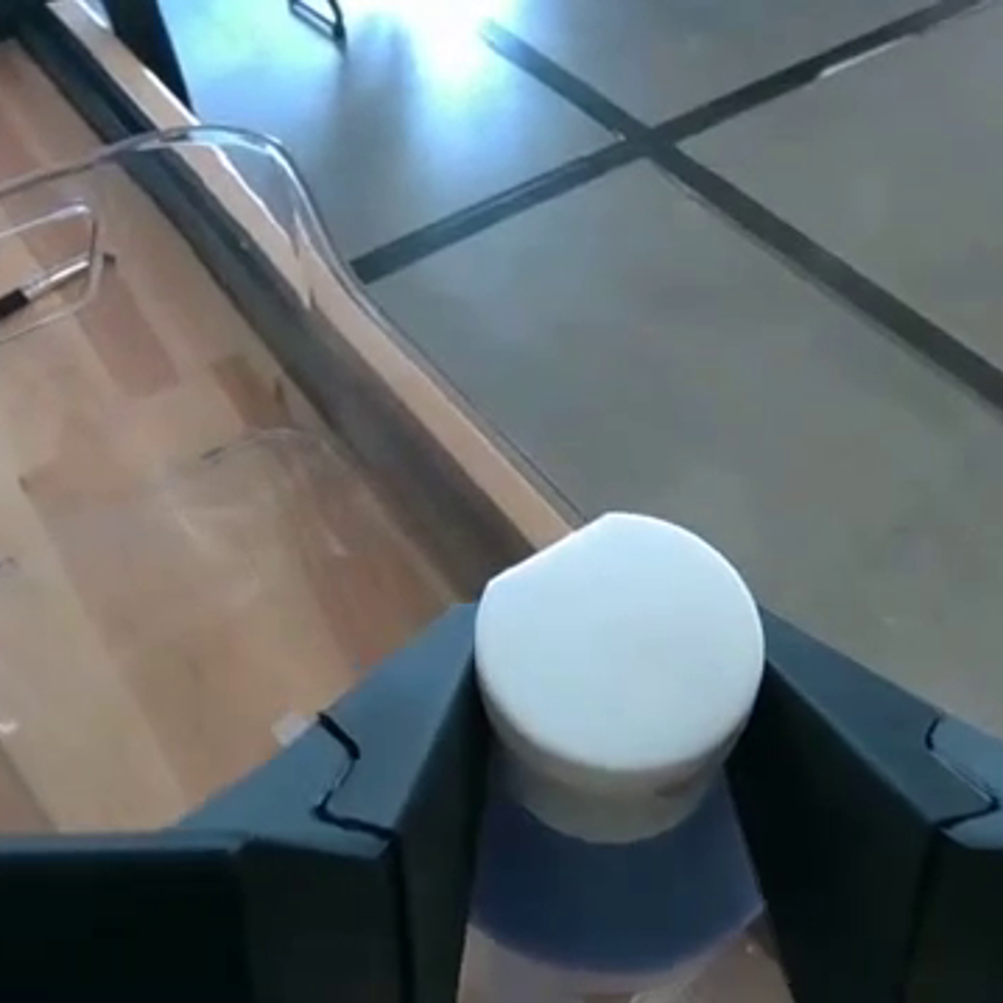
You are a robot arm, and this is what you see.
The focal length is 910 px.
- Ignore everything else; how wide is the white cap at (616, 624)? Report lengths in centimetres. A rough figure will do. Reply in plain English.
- Edge to edge, the white cap at (616, 624) spans 3 centimeters.
